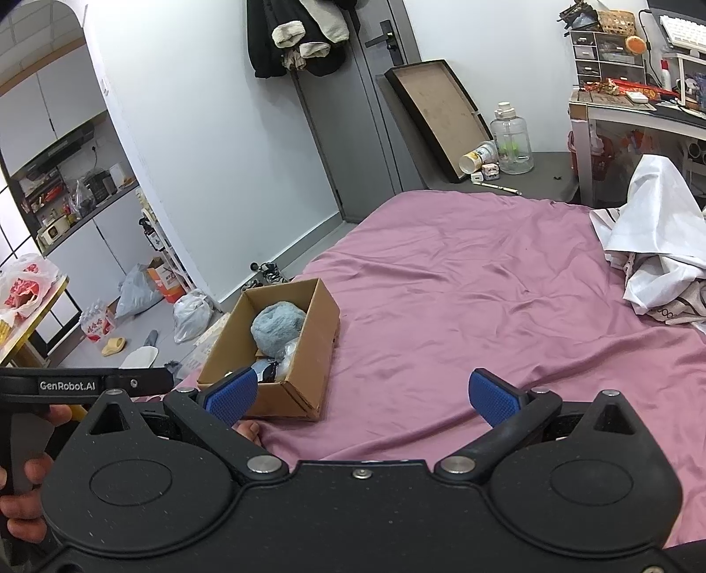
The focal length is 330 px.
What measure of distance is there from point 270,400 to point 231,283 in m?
1.304

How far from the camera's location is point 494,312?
0.445 m

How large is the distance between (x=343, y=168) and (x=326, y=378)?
4.954 ft

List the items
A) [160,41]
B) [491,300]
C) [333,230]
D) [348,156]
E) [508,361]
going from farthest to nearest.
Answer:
[333,230] > [348,156] > [160,41] > [491,300] > [508,361]

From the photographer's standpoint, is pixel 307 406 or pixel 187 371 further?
pixel 187 371

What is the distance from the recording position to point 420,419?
1.179 ft

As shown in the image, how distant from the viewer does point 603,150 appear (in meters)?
0.644

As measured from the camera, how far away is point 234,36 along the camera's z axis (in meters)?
1.160

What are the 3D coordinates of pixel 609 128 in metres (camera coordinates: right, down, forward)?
(0.764, -0.500, 0.708)

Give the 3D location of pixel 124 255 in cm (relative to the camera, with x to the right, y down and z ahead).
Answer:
(-180.9, -26.7, 203.2)

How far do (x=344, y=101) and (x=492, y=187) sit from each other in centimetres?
96.4

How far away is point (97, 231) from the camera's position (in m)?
1.824

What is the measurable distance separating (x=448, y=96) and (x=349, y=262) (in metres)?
0.787

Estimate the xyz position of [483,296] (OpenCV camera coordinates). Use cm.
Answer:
(18.6, 0.8, 48.0)

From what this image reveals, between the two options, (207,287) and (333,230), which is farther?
(333,230)

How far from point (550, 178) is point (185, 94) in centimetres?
148.5

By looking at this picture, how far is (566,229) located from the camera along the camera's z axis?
533mm

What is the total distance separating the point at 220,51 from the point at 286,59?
343mm

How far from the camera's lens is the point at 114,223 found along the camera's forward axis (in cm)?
191.1

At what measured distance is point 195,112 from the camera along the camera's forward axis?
1.199m

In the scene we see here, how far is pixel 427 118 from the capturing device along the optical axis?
2.952ft

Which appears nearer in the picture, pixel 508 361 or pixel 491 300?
pixel 508 361

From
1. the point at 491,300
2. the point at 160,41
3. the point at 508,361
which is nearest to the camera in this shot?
the point at 508,361
